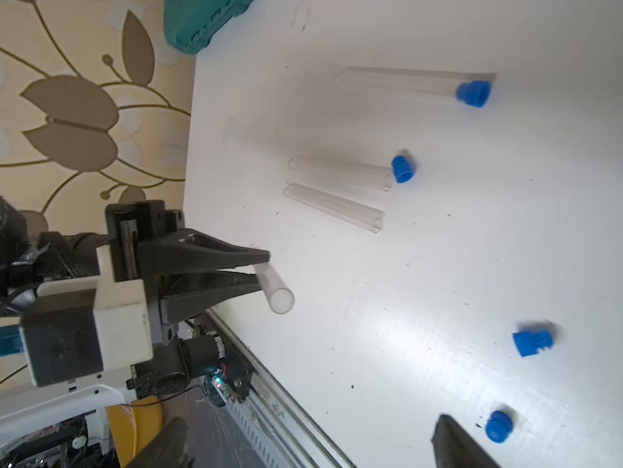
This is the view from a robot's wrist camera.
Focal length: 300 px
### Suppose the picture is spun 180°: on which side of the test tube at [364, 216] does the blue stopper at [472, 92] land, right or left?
left

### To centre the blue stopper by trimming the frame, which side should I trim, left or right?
left

